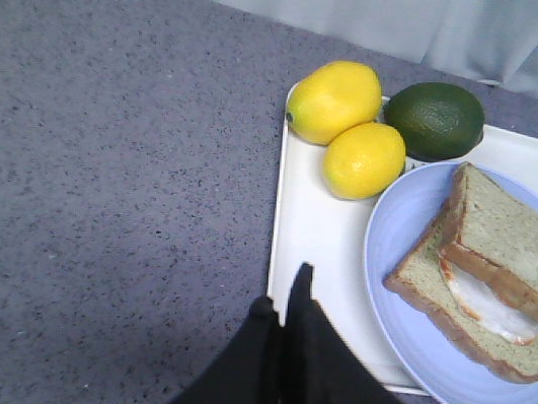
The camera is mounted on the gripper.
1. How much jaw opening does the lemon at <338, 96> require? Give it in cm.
5.4 cm
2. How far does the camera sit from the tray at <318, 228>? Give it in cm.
41.0 cm
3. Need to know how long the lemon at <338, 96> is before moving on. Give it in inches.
3.3 in
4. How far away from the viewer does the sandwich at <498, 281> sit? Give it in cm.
35.4 cm
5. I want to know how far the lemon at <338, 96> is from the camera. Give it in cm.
39.9 cm
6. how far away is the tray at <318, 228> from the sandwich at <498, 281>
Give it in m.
0.141 m
